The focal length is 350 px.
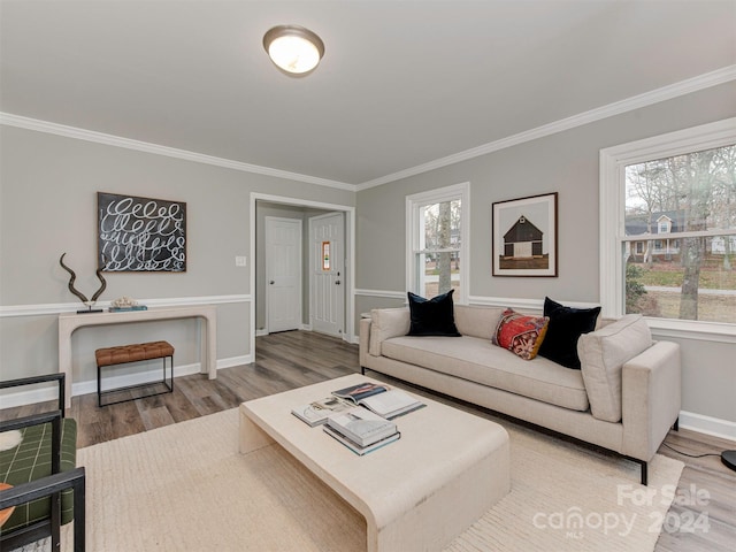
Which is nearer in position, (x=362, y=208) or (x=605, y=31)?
(x=605, y=31)

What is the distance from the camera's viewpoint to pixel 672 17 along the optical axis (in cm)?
181

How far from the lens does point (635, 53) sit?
82.8 inches

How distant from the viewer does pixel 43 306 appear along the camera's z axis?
10.0 feet

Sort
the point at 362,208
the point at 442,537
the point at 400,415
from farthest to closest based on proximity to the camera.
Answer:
the point at 362,208, the point at 400,415, the point at 442,537

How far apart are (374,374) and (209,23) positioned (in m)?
3.21

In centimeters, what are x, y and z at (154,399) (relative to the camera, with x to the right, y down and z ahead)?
(-192, 111, 311)

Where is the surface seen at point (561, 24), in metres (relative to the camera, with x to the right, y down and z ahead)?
(1.04, -1.35, 1.85)

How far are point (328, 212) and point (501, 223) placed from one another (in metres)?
3.24

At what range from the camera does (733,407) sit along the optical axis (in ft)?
7.59

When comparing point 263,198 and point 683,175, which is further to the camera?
point 263,198

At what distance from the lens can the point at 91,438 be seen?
2381 millimetres

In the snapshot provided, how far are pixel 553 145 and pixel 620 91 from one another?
0.65m

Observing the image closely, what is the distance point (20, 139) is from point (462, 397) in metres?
4.27

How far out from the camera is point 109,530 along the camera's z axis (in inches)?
60.7

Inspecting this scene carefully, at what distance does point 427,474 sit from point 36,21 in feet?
9.63

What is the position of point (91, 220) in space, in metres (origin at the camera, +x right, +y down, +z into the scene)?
(-2.62, -0.53, 3.28)

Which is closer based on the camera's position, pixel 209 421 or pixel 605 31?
pixel 605 31

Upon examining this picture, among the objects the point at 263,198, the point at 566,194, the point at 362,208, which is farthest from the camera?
the point at 362,208

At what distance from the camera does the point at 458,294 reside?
13.1ft

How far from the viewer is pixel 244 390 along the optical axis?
3.31 meters

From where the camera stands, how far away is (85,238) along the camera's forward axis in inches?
128

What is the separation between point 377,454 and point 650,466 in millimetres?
1731
